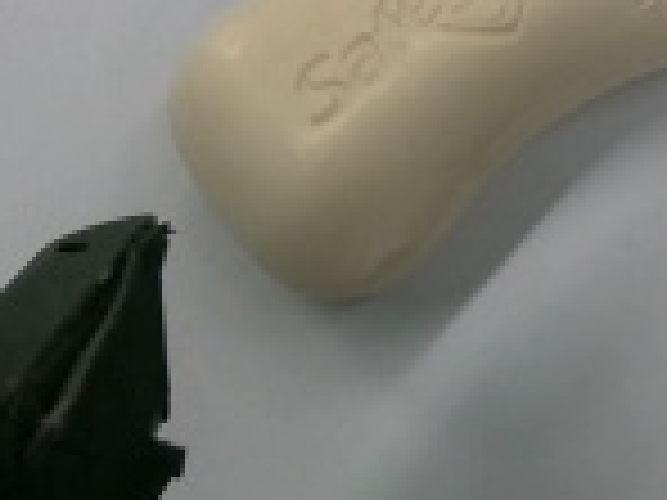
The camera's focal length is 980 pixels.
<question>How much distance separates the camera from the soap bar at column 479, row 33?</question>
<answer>It's about 13.0 centimetres away.</answer>
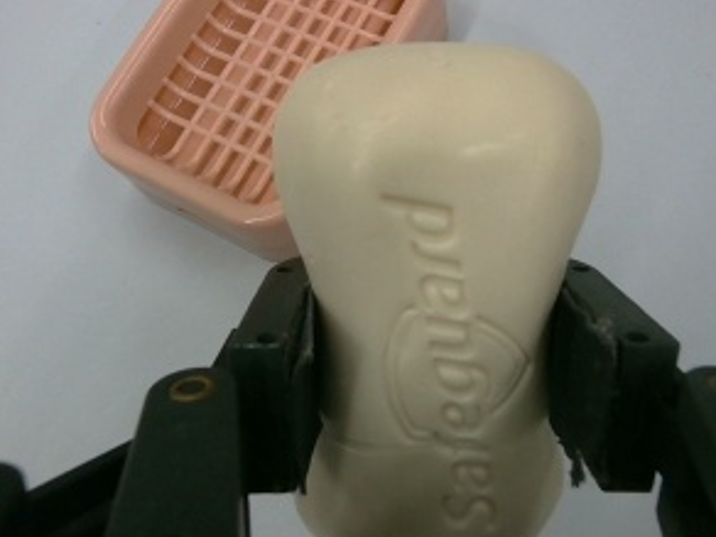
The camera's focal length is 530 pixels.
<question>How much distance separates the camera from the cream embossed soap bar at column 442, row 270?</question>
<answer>It's about 7.9 centimetres away.</answer>
